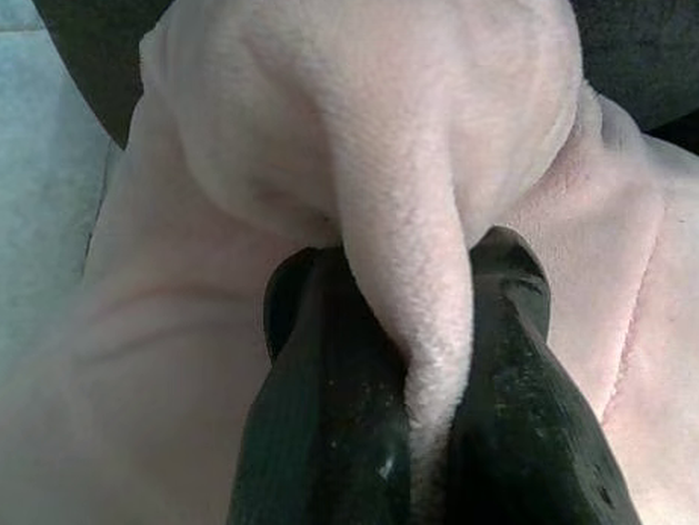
In terms of depth, which comes first from the camera: the point at (690, 289) or the point at (274, 217)?
Options: the point at (690, 289) | the point at (274, 217)
Answer: the point at (274, 217)
Tell me the distance from the viewpoint to the point at (678, 253).
Options: 38.4 cm | 11.3 cm | 70.7 cm | 20.8 cm
Answer: 11.3 cm
How much is the distance from the pillow near (395, 127) to the point at (121, 490)?
Options: 8.4 cm | 17.8 cm
Answer: 8.4 cm
